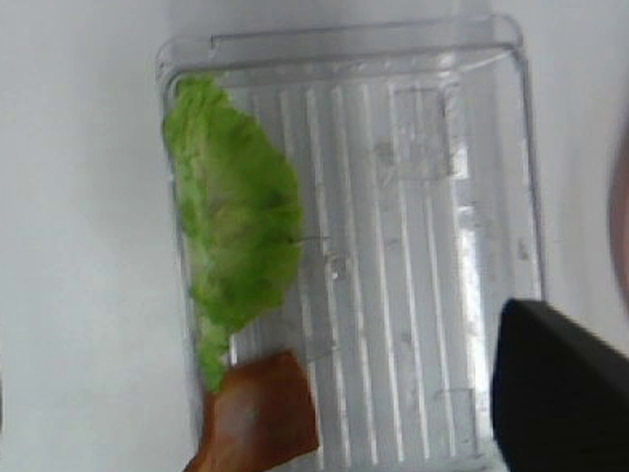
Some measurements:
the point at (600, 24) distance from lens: 34.3 cm
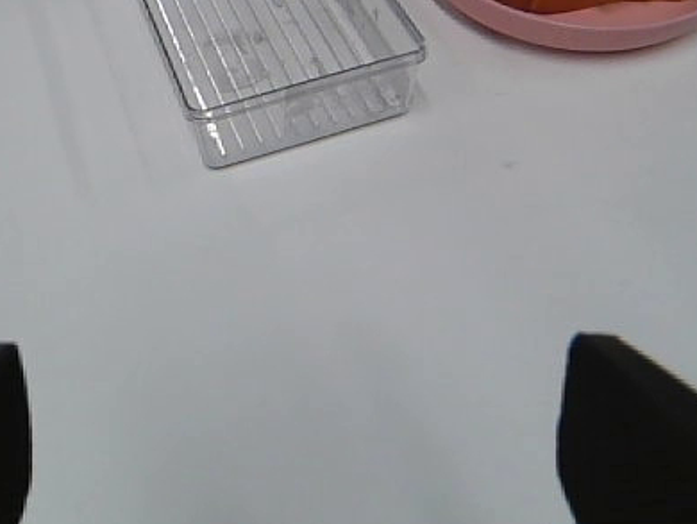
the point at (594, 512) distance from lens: 11.6 cm
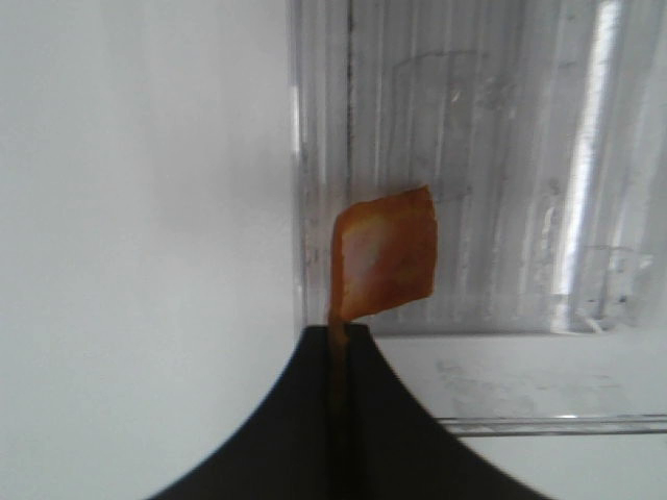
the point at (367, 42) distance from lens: 17.1 cm
